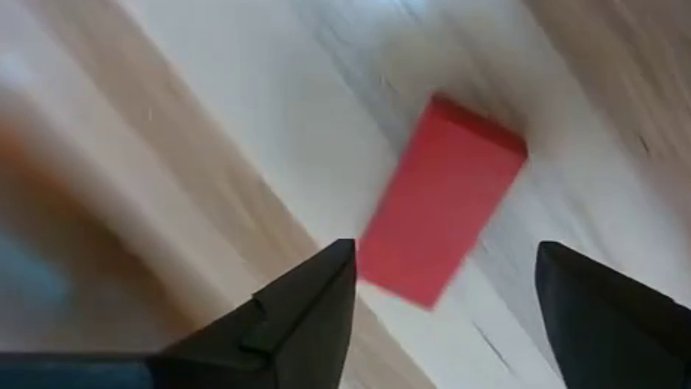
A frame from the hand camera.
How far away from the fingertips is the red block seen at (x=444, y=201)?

Roughly 2.6 cm.

